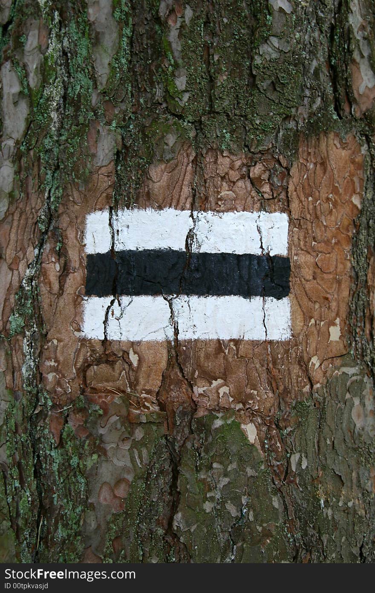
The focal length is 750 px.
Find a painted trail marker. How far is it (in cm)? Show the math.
Pixel: (187, 276)
Edge pixels: (87, 276), (288, 276)
Span in the image = 288 - 87 = 201 px
Physical span ≈ 14.2 cm
Depth = focal length * physical span / span in the image = 750 * 14.2 / 201 = 53.0 cm
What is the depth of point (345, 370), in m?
0.563
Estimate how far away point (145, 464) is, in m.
0.528
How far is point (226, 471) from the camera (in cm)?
53.0
